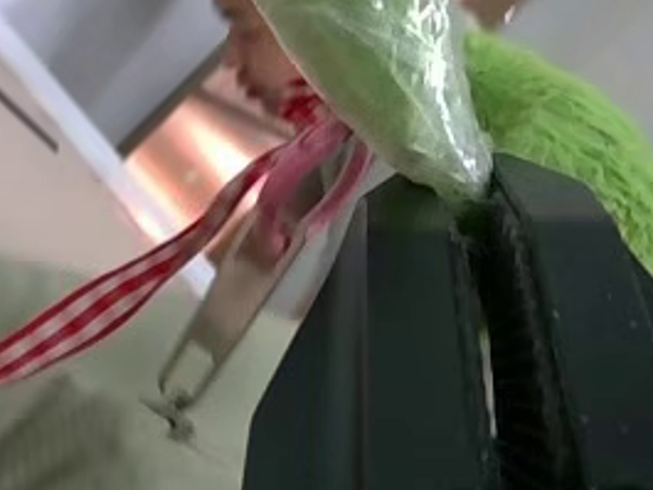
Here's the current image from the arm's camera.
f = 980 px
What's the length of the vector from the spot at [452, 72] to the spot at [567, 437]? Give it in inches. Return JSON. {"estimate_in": 1.3}
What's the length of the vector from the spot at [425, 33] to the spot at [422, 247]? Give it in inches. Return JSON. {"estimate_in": 0.8}
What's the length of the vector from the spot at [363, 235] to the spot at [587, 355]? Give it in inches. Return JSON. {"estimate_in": 0.8}
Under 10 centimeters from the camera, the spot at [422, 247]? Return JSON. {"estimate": true}
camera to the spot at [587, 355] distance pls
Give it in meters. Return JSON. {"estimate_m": 0.064}
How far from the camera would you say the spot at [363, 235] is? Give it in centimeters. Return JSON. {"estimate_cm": 7.5}
